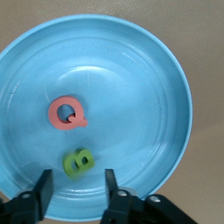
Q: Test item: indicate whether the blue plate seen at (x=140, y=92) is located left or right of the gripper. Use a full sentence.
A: Relative to the end effector, the blue plate seen at (x=140, y=92) falls on the right.
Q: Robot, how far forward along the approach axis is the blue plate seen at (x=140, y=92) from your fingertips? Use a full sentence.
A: Along the tool axis, the blue plate seen at (x=140, y=92) sits beyond the tool tip by 2.3cm.
